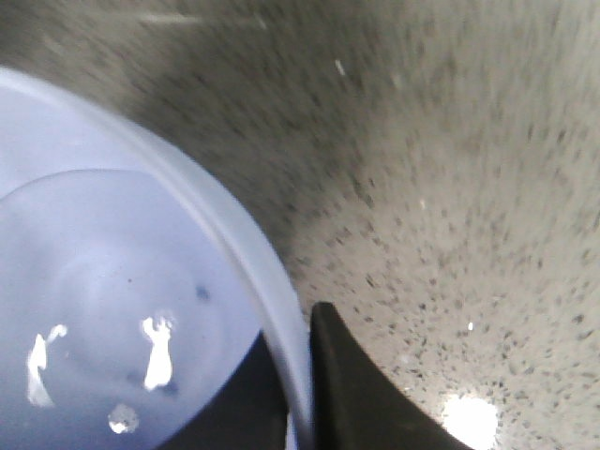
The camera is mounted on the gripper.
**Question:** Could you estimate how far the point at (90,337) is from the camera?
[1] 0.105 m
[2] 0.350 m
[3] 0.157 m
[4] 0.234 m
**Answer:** [3]

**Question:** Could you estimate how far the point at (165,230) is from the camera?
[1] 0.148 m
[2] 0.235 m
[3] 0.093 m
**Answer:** [1]

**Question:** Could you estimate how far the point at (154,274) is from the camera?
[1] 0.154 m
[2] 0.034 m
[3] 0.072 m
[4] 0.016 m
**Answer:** [1]

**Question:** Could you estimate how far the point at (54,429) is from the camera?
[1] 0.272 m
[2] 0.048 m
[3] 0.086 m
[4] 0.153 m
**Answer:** [4]

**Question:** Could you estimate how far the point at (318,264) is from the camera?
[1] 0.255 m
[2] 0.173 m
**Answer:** [2]

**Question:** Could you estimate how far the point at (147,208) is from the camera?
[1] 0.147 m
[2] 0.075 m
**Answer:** [1]

